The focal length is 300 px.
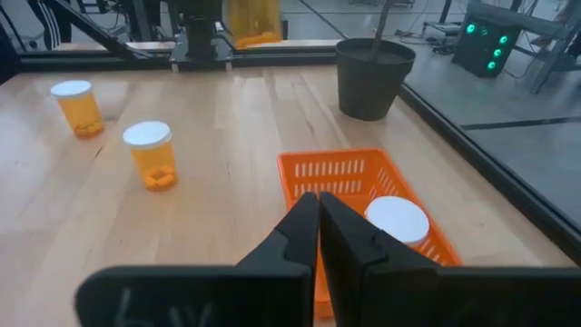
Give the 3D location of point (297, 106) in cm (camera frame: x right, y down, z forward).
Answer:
(1.2, -9.3, 49.3)

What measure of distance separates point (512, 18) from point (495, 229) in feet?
11.274

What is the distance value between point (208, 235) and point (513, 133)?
2567 mm

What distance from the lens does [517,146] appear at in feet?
6.631

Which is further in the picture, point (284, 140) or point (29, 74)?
point (29, 74)

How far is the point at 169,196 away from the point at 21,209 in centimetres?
14.4

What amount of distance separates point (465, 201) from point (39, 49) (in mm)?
800

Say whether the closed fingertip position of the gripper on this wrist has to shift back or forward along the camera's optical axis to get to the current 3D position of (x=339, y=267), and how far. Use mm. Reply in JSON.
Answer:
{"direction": "back", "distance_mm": 28}

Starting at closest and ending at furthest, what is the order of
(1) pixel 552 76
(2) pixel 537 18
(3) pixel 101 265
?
(3) pixel 101 265
(2) pixel 537 18
(1) pixel 552 76

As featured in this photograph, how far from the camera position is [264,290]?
0.034 meters

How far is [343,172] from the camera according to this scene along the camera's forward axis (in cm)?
31.4

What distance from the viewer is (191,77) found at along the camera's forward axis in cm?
56.5

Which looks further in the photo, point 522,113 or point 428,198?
point 522,113

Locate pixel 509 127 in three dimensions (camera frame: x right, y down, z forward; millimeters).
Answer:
(1665, -267, 2214)

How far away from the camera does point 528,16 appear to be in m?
2.743

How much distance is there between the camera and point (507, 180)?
33.6 centimetres

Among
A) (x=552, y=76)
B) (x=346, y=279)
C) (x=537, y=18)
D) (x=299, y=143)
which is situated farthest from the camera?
(x=552, y=76)

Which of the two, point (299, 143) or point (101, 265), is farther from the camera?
point (299, 143)

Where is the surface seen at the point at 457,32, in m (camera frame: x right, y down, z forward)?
(2.004, -1.559, 3.490)

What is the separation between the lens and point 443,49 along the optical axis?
3485 millimetres

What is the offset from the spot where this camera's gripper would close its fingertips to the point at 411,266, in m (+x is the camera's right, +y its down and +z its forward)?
(0.014, 0.002, -0.051)

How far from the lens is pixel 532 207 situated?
0.309 m

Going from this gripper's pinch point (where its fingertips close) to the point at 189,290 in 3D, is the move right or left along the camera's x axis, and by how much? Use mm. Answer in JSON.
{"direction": "left", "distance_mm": 22}

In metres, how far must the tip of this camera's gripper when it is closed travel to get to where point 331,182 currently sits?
0.211

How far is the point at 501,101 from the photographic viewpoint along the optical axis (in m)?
2.573

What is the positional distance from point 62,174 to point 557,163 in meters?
2.529

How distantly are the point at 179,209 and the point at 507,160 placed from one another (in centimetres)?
220.7
